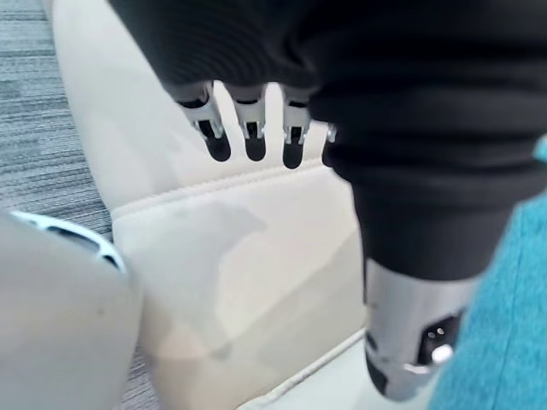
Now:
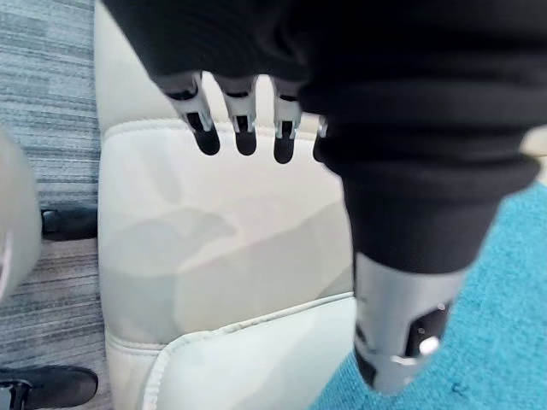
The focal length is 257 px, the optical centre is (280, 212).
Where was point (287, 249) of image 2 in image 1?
[318, 297]
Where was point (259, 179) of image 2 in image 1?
[278, 241]
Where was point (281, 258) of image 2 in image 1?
[314, 307]
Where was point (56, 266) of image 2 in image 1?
hidden
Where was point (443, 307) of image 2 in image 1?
on the gripper
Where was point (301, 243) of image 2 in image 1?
[329, 287]
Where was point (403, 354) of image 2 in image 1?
on the gripper
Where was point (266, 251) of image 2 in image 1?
[299, 306]
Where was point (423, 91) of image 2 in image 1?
on the gripper
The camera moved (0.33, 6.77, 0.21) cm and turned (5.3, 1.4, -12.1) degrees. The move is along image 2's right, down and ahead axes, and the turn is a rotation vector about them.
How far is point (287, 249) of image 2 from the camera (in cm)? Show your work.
Same point in image 1: (318, 297)
Lens distortion: small
Corrected for the turn = (318, 297) rotated by (-5.3, -1.4, 12.1) degrees = (291, 330)
Shift in y = 330 - 249 = 81 px
Pixels from centre = 330 - 212 = 118 px
Depth = (focal length · move down - pixels from centre · move ahead) / shift = (257 · 6.77 - 118 · 0.21) / 81 = (1739.89 - 24.78) / 81 = 1715.11 / 81 = 21.2 cm
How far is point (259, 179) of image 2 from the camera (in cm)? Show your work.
Same point in image 1: (278, 241)
Lens distortion: small
Corrected for the turn = (278, 241) rotated by (-5.3, -1.4, 12.1) degrees = (263, 264)
Shift in y = 264 - 179 = 85 px
Pixels from centre = 264 - 212 = 52 px
Depth = (focal length · move down - pixels from centre · move ahead) / shift = (257 · 6.77 - 52 · 0.21) / 85 = (1739.89 - 10.92) / 85 = 1728.97 / 85 = 20.3 cm
